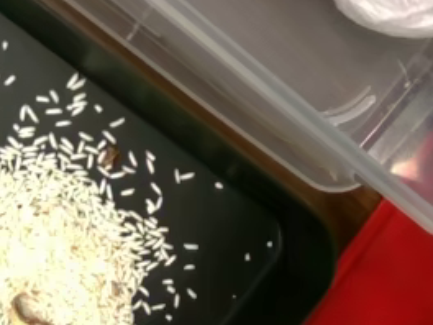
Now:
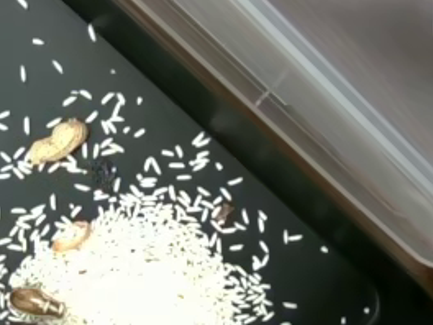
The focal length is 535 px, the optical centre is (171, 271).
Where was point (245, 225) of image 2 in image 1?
[133, 168]
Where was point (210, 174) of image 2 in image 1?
[90, 118]
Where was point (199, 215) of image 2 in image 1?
[84, 162]
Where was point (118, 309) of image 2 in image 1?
[13, 268]
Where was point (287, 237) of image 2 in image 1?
[179, 176]
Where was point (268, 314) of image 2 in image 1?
[169, 258]
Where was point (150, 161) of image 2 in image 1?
[25, 109]
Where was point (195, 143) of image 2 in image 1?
[70, 86]
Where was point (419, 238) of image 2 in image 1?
[312, 164]
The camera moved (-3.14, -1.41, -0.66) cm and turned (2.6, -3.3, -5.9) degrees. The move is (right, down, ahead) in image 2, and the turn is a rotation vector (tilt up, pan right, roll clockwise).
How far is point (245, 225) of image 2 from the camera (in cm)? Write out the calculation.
In image 1: (133, 168)
Lens distortion: small
With the camera's turn undone = (133, 168) rotated by (-2.6, 3.3, 5.9) degrees = (173, 191)
Shift in x = 173 - 245 = -72 px
Pixels from centre = 173 - 171 = 2 px
Depth = (focal length * move right - pixels from centre * move ahead) / shift = (535 * (-3.14) - 2 * (-0.66)) / (-72) = (-1679.9 - (-1.32)) / (-72) = -1678.58 / (-72) = 23.3 cm
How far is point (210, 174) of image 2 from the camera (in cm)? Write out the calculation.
In image 1: (90, 118)
Lens distortion: small
With the camera's turn undone = (90, 118) rotated by (-2.6, 3.3, 5.9) degrees = (137, 139)
Shift in x = 137 - 210 = -73 px
Pixels from centre = 137 - 171 = -34 px
Depth = (focal length * move right - pixels from centre * move ahead) / shift = (535 * (-3.14) - (-34) * (-0.66)) / (-73) = (-1679.9 - 22.44) / (-73) = -1702.34 / (-73) = 23.3 cm
